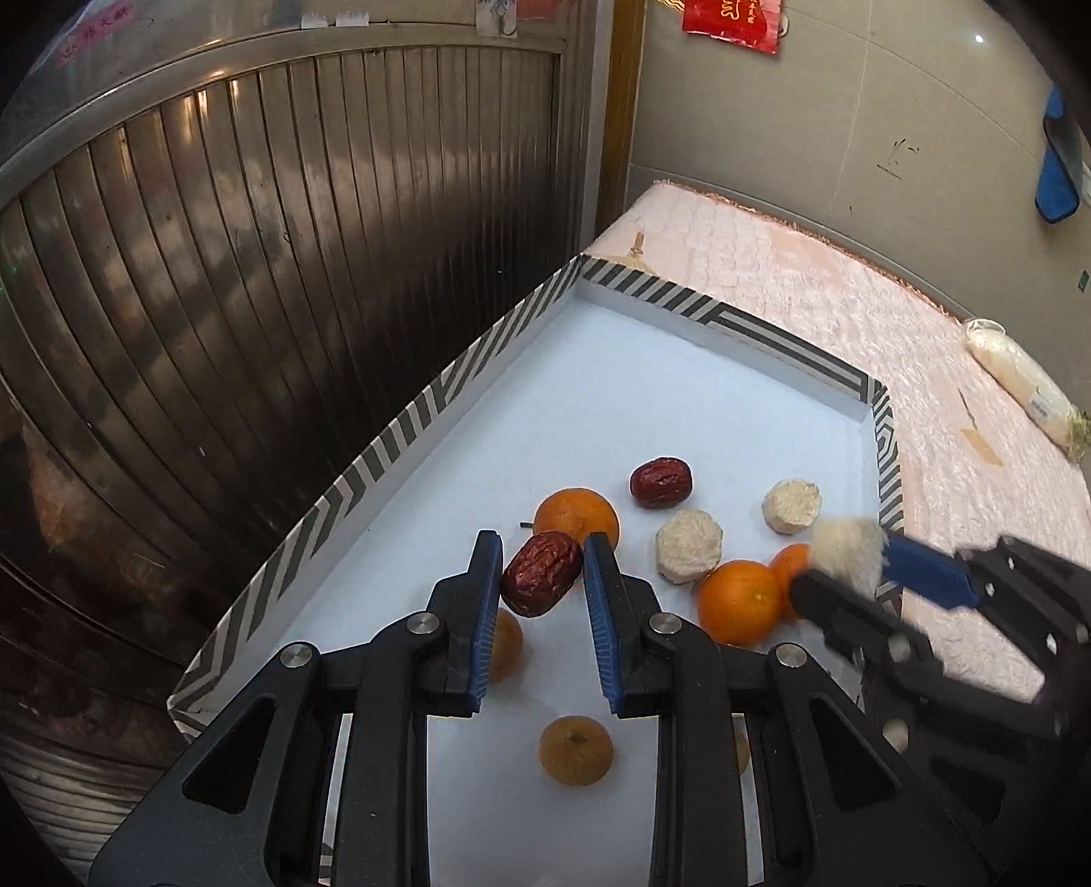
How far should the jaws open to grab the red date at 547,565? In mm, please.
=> Maybe 18 mm.
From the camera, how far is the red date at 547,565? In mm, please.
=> Close to 113 mm.
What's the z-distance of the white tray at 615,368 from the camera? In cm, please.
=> 23.7 cm, roughly.
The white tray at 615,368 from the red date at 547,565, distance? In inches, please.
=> Approximately 6.0 in.
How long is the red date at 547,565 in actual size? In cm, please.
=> Roughly 2.6 cm at its longest.
